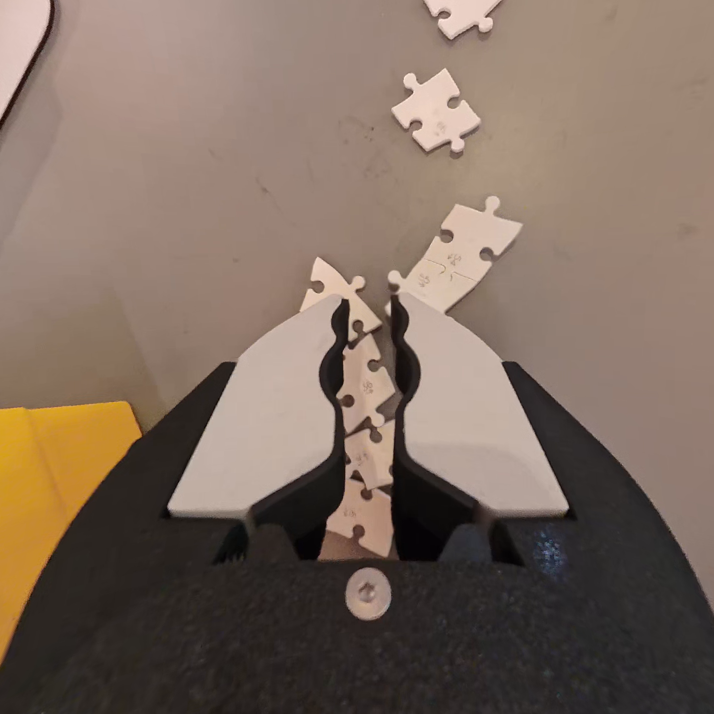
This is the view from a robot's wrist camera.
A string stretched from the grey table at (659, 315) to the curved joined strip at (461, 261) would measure 8 cm.
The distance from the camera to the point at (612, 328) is 15 cm.
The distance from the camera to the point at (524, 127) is 15 cm.
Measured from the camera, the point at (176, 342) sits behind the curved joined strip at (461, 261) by 3 cm.
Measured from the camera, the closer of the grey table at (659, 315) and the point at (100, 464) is the grey table at (659, 315).
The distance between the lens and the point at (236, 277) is 18 cm.
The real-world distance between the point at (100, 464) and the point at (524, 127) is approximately 22 cm.
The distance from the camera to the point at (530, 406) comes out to 8 cm.
